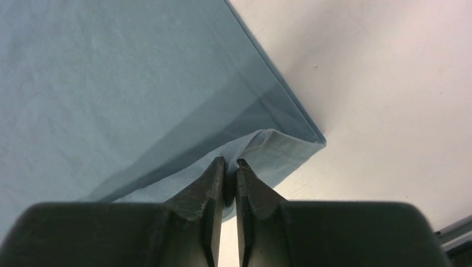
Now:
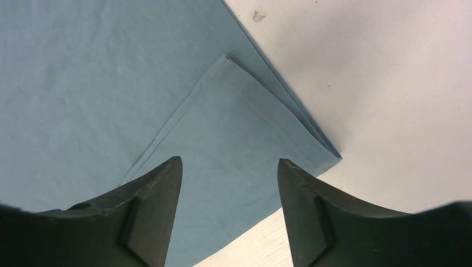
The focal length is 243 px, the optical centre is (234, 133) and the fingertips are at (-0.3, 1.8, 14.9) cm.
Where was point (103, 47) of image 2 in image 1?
[75, 18]
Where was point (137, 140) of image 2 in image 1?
[115, 121]
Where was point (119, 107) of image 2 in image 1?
[95, 85]
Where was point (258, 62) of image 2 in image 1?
[243, 40]
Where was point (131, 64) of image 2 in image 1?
[106, 39]
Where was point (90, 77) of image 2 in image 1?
[61, 52]
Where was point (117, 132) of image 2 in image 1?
[93, 112]
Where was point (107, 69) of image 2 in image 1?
[79, 43]
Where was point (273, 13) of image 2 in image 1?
out of view
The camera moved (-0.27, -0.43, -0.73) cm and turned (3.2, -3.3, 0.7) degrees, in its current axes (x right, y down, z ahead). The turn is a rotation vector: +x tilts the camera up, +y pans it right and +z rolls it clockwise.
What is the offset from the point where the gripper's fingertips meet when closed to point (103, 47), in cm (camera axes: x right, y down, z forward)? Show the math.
In image 1: (75, 18)
Lens distortion: small
Corrected for the turn = (75, 18) rotated by (-3.2, 3.3, -0.7) degrees = (96, 40)
Shift in x = 96 - 103 = -7 px, too small to triangulate
Depth by eye ~ 21.4 cm
Right of the camera = (x - centre x) * depth / focal length = (103 - 234) * 21.4 / 243 = -11.5 cm
Down from the camera = (y - centre y) * depth / focal length = (47 - 133) * 21.4 / 243 = -7.6 cm
Offset = (right, down, depth) - fingertips = (-11.5, -7.6, 21.4) - (-0.3, 1.8, 14.9) = (-11.2, -9.4, 6.5) cm
Would closing now pinch that exact spot? no
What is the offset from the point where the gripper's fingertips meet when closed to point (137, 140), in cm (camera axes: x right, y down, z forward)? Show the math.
In image 1: (115, 121)
Lens distortion: small
Corrected for the turn = (115, 121) rotated by (-3.2, 3.3, -0.7) degrees = (132, 136)
Shift in x = 132 - 137 = -5 px, too small to triangulate
Depth by eye ~ 24.0 cm
Right of the camera = (x - centre x) * depth / focal length = (137 - 234) * 24.0 / 243 = -9.6 cm
Down from the camera = (y - centre y) * depth / focal length = (140 - 133) * 24.0 / 243 = 0.7 cm
Offset = (right, down, depth) - fingertips = (-9.6, 0.7, 24.0) - (-0.3, 1.8, 14.9) = (-9.3, -1.1, 9.1) cm
Would closing now pinch that exact spot? no
